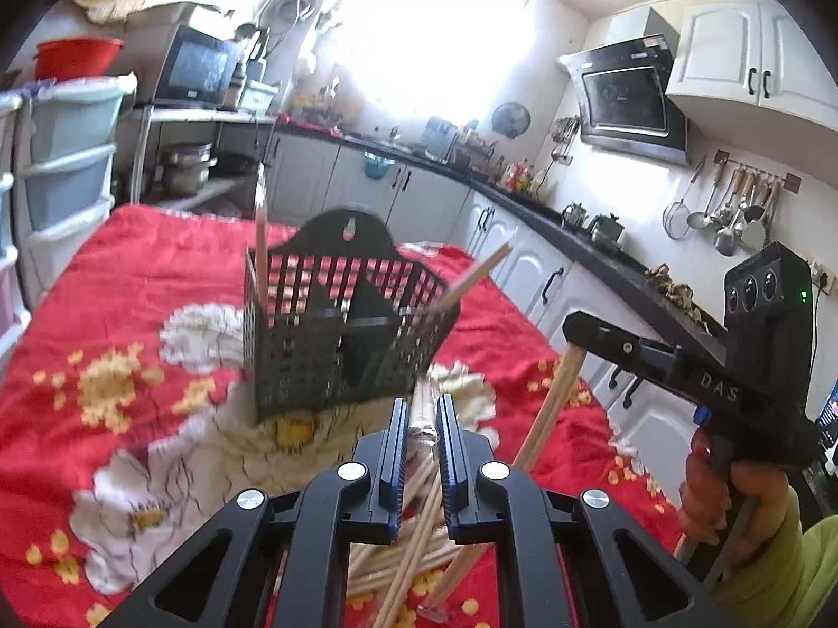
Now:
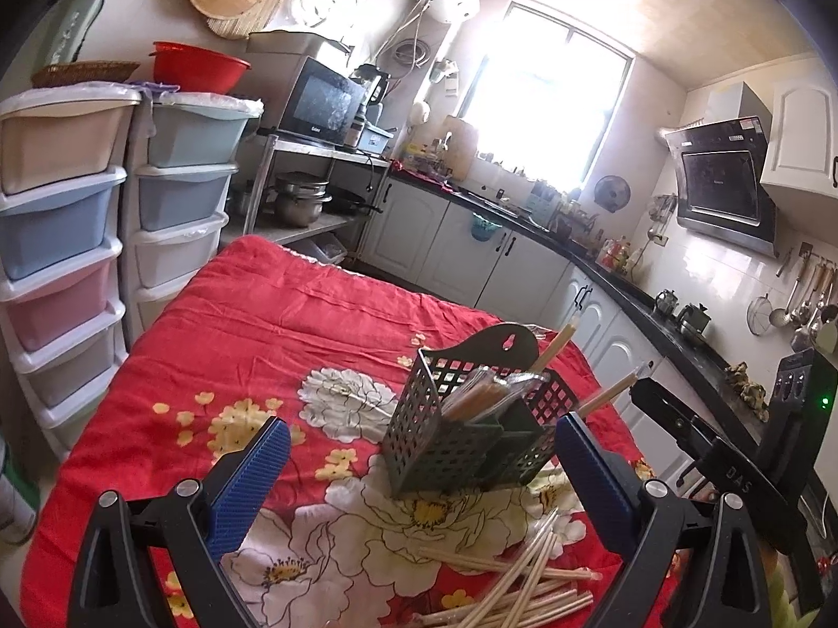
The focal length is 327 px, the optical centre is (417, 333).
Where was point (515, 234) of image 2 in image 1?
[410, 168]
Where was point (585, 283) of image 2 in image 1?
[487, 205]
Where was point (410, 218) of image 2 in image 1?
[302, 168]
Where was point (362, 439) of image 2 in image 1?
[222, 368]
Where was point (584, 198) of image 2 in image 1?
[482, 127]
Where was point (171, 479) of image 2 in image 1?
[49, 444]
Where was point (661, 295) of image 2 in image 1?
[568, 209]
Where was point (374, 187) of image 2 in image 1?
[261, 144]
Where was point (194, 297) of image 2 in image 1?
[73, 271]
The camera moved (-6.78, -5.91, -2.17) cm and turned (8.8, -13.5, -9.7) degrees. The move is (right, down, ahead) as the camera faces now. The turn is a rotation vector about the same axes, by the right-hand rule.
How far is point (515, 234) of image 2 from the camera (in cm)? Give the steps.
Match in image 1: (410, 168)
Lens distortion: too large to triangulate
Depth ≈ 183.5 cm
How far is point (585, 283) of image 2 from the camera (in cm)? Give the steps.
Match in image 1: (487, 205)
Lens distortion: too large to triangulate
Depth ≈ 153.3 cm
